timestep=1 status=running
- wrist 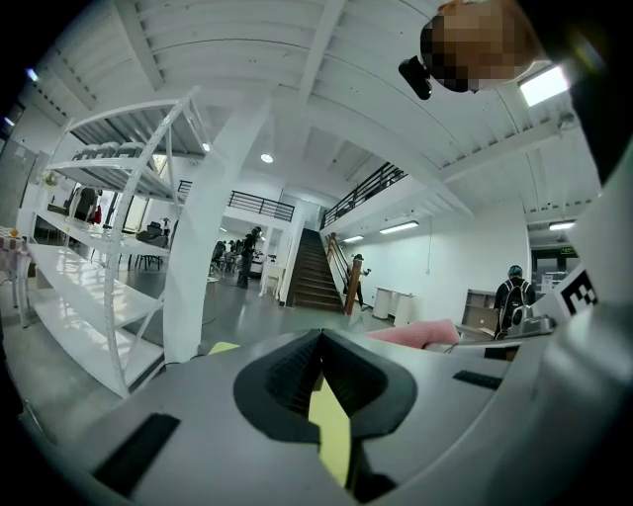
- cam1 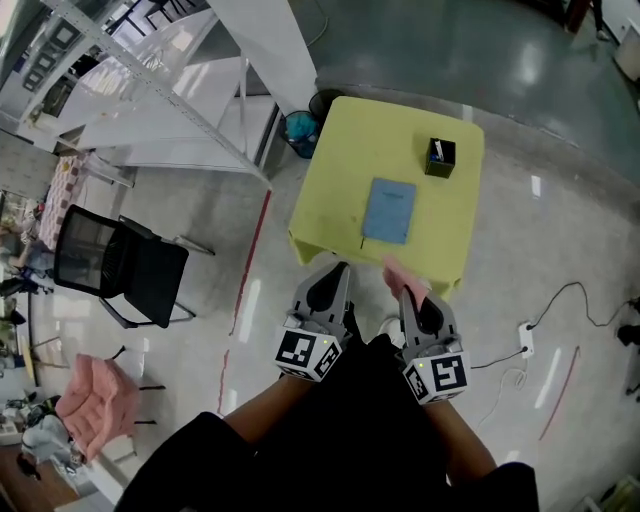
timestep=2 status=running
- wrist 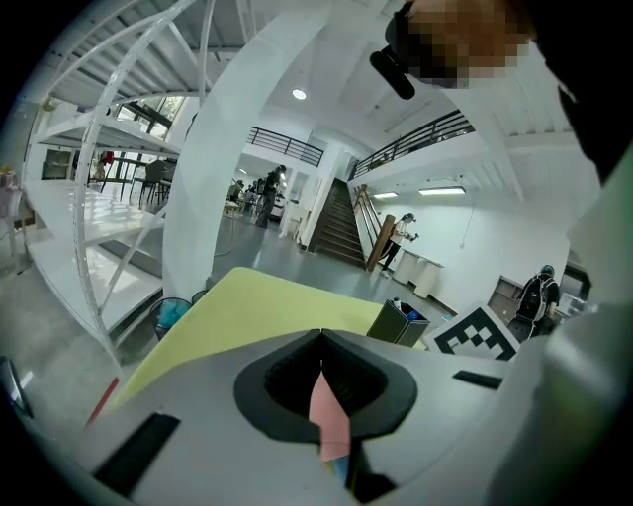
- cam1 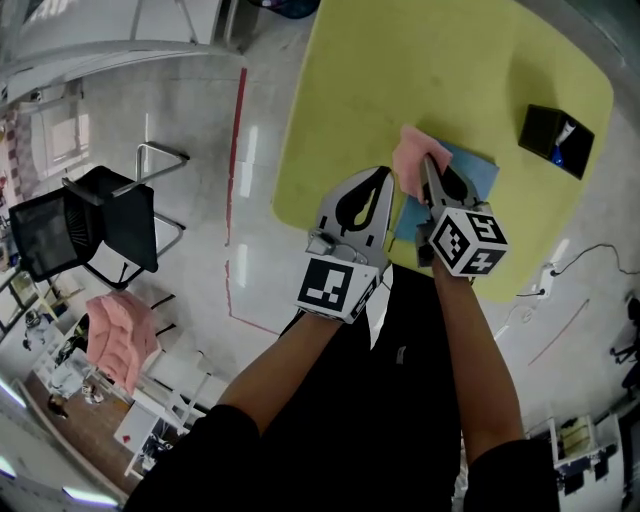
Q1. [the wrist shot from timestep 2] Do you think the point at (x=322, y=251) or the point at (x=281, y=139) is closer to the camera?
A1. The point at (x=322, y=251).

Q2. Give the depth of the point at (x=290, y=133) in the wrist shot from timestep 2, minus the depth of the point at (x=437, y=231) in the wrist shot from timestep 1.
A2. 2.05 metres.

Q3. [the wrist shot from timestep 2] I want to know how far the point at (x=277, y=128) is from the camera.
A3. About 4.69 metres.

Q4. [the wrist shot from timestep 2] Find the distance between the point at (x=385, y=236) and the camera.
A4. About 2.97 metres.

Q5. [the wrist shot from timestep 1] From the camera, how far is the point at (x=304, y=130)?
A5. About 3.70 metres.

